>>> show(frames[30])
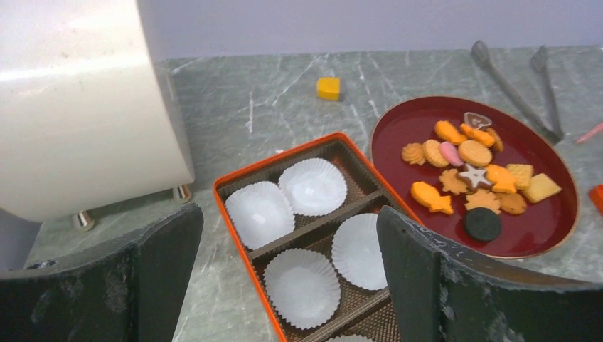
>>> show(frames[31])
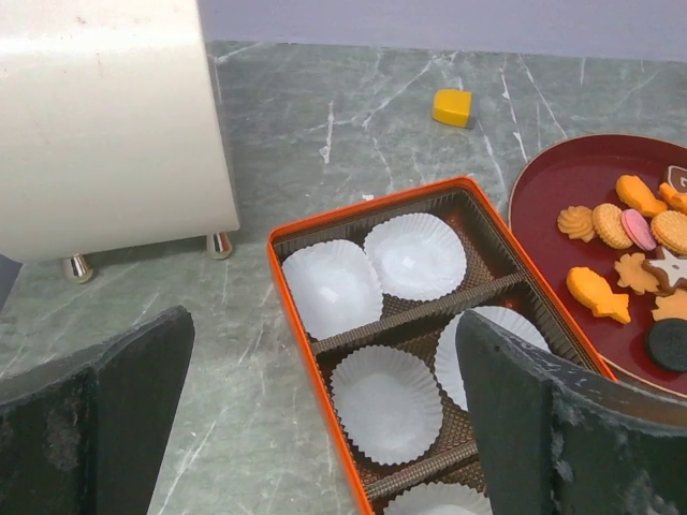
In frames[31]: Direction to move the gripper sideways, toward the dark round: right.
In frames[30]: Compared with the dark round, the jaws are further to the left in the image.
